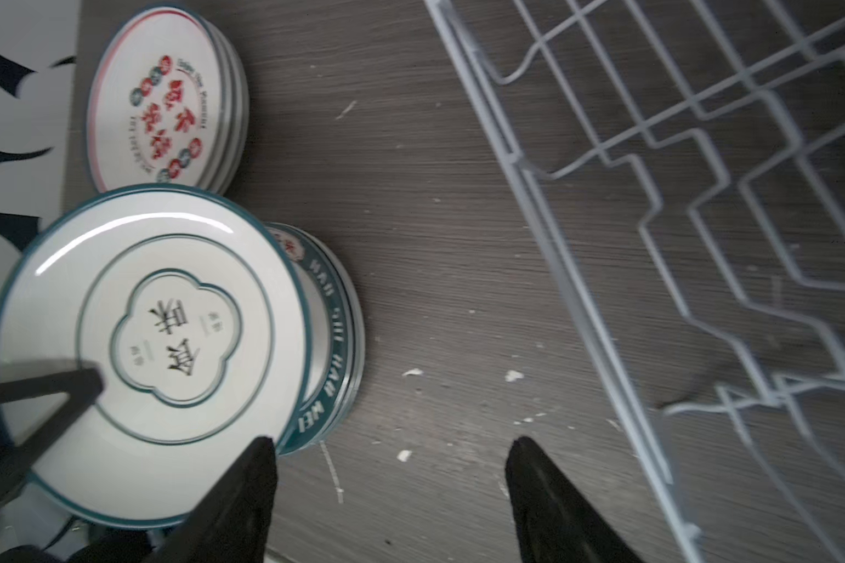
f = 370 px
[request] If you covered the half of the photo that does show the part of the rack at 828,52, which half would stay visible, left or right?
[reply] left
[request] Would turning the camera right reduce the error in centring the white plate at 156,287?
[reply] no
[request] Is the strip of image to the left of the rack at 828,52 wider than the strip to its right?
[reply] yes
